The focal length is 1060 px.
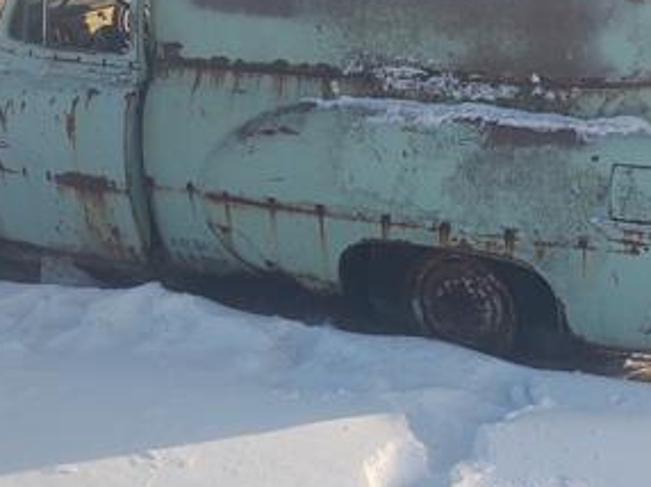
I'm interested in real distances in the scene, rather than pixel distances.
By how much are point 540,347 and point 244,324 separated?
1.17 meters

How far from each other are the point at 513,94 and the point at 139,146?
5.40 ft

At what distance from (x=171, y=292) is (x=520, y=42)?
1816 mm

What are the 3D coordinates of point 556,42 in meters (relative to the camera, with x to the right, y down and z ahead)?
(0.82, -0.71, 3.67)

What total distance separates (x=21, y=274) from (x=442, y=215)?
2.64 m

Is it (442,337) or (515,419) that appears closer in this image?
(515,419)

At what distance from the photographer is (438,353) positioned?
3983 mm

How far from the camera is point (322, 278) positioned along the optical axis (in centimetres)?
425

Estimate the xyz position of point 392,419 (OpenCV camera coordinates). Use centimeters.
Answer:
(22, 58, 353)

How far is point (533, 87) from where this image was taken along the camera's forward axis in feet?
12.2

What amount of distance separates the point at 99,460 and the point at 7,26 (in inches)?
98.9

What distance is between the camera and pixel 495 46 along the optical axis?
149 inches

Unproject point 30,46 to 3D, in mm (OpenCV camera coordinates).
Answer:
(-1363, -914, 4960)

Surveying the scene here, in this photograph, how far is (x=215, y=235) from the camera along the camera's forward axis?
175 inches

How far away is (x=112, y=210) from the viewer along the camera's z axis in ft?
15.3

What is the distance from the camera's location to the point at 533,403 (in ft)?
11.9

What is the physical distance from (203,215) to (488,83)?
1346 mm

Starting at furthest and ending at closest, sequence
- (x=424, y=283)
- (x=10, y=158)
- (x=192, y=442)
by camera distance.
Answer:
(x=10, y=158), (x=424, y=283), (x=192, y=442)

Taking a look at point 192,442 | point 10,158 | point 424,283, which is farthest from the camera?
point 10,158

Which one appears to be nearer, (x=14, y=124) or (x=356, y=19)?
(x=356, y=19)

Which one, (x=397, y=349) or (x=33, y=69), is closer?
(x=397, y=349)

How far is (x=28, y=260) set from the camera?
534 cm

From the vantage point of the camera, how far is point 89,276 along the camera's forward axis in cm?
514
